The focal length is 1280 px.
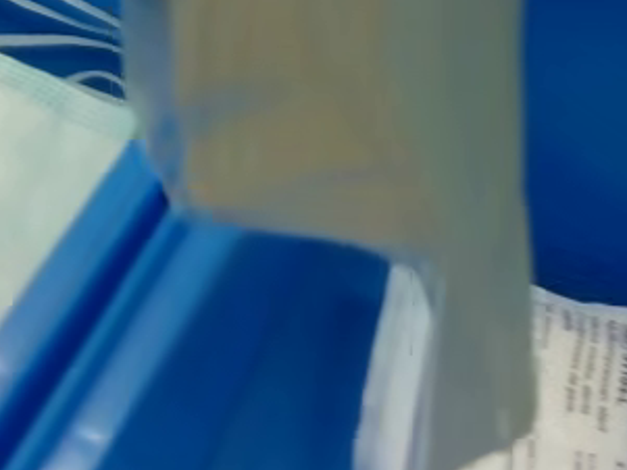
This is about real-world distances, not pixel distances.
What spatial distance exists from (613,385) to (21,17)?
0.193 m

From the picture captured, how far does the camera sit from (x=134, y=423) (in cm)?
21.8

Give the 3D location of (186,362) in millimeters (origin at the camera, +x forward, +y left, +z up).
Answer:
(238, 23, -23)

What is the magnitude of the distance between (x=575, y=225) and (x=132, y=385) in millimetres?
154

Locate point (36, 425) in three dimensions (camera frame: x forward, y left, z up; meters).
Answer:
(0.207, 0.044, -0.030)

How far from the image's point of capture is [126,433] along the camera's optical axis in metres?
0.216

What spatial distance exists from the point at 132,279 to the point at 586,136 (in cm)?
13.1

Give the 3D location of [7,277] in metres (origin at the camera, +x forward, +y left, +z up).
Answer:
(0.324, 0.077, -0.011)

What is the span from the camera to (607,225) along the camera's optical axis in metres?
0.327

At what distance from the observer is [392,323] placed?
1.034 ft

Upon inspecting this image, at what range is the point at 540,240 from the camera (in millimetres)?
341

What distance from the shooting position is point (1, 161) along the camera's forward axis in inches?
13.46

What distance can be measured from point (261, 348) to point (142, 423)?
10.3 cm

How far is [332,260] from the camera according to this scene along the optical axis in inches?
13.88

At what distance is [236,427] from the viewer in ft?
1.055

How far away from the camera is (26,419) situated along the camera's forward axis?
0.206 metres

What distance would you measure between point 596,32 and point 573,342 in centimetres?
7.5

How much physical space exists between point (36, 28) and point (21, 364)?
7.32 inches
